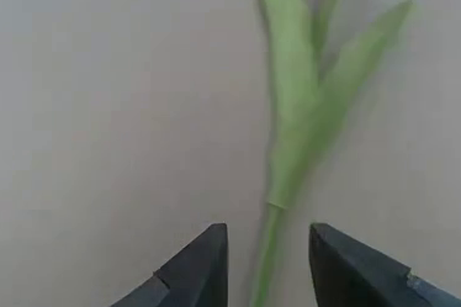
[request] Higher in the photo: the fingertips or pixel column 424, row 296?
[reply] the fingertips
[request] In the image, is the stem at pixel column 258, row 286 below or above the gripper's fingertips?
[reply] below
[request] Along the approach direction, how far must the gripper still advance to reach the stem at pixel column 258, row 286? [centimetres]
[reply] approx. 2.0 cm
